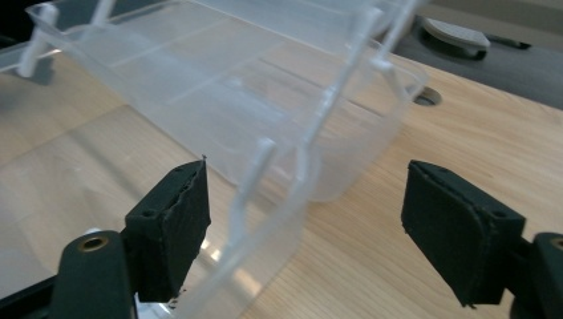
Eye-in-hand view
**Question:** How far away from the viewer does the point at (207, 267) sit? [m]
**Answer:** 0.236 meters.

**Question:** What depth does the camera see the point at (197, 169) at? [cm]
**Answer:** I'd say 9.1 centimeters.

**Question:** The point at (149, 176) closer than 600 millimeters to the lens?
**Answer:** Yes

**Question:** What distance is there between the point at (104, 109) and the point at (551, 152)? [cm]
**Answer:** I get 54.6 centimeters.

